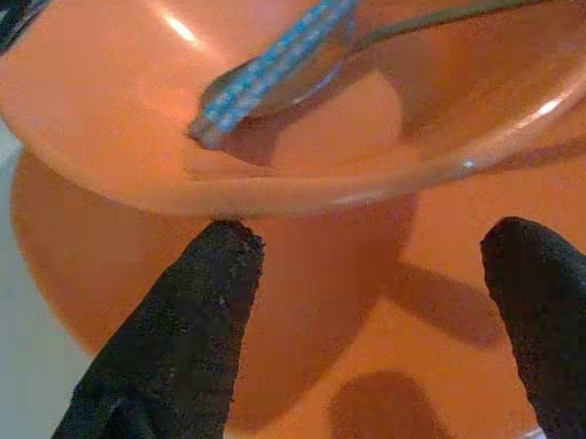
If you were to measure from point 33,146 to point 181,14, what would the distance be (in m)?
0.096

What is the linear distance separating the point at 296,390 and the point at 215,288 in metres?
0.059

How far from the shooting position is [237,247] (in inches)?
3.46

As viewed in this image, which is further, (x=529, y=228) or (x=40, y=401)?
(x=40, y=401)

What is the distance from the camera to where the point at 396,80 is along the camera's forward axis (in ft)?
0.556

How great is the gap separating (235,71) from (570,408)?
0.152 m

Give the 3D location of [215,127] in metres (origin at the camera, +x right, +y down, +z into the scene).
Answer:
(-0.026, -0.031, 0.160)

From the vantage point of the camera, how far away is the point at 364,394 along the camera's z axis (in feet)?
0.394

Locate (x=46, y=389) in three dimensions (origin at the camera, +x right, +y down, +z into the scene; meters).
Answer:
(-0.082, 0.056, 0.161)

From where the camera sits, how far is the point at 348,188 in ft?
0.267

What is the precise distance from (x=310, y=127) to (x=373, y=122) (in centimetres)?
2.3

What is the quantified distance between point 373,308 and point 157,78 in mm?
112

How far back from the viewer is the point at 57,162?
0.108 metres

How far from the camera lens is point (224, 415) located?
7.9 cm

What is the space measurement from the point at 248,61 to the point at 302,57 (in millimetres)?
25

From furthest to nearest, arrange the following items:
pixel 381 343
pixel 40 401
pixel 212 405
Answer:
pixel 40 401 → pixel 381 343 → pixel 212 405

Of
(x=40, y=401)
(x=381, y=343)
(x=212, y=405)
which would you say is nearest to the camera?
(x=212, y=405)

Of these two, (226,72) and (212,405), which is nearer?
(212,405)

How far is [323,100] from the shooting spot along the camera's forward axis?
0.177m

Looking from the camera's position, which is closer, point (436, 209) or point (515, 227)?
point (515, 227)

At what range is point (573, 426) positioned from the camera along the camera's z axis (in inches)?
2.56

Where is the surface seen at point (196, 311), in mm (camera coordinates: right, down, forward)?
(-14, 14, 70)

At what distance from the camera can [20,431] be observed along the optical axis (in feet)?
0.517
